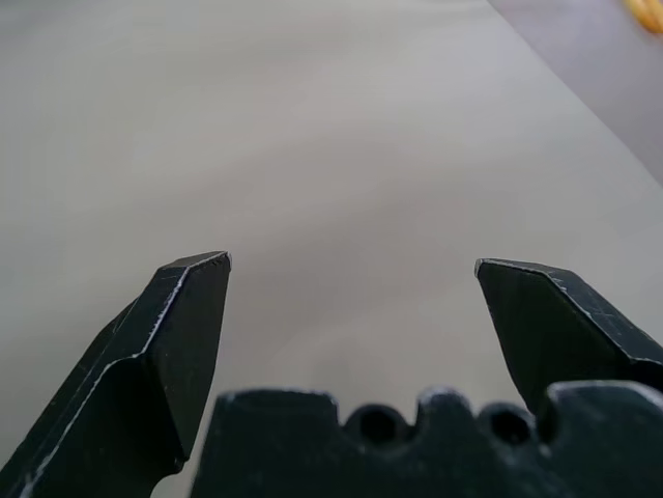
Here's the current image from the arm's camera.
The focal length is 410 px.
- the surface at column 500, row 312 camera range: 0.091 meters
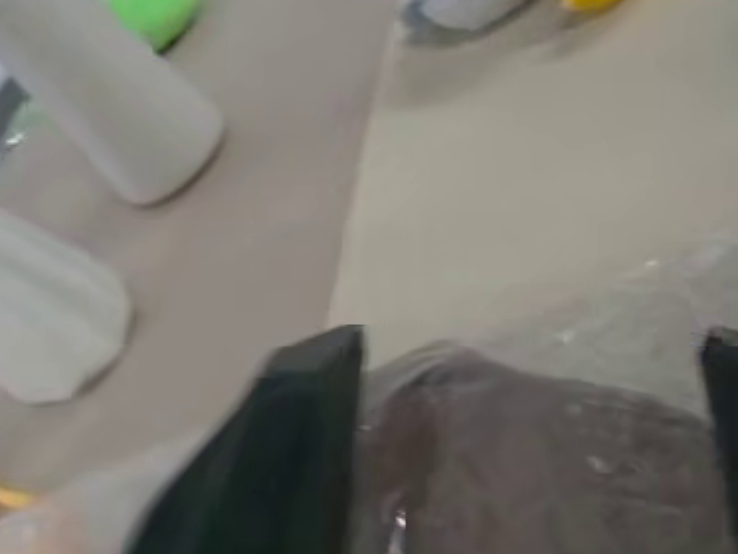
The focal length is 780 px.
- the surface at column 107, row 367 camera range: 0.393 meters
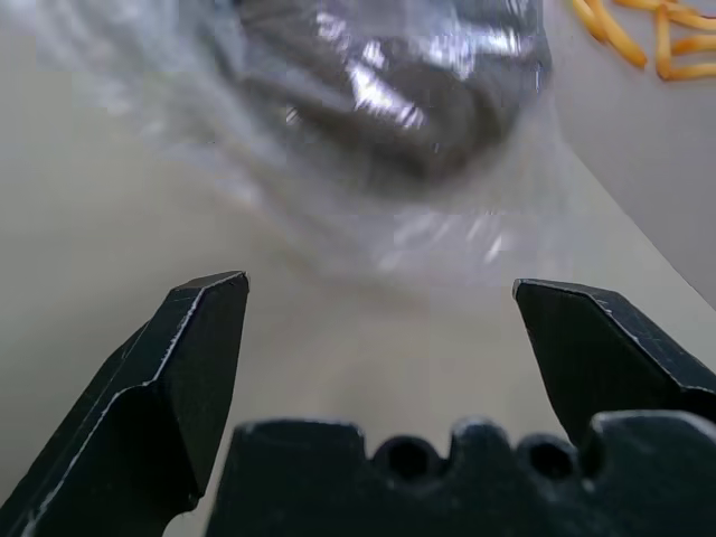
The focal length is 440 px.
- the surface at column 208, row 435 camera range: 0.070 meters
